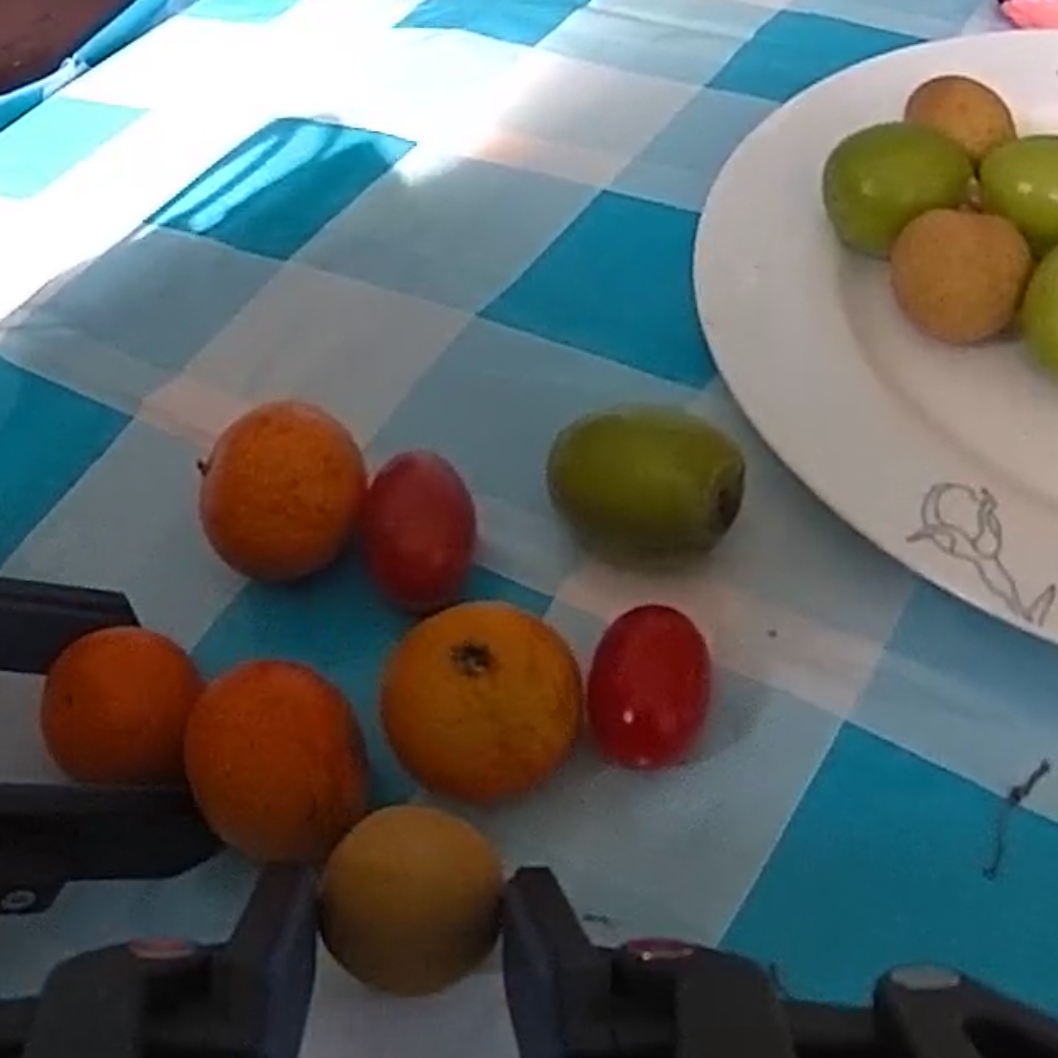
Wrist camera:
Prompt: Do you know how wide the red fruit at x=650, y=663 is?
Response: approx. 1.9 cm

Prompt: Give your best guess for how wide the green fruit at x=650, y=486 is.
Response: approx. 3.4 cm

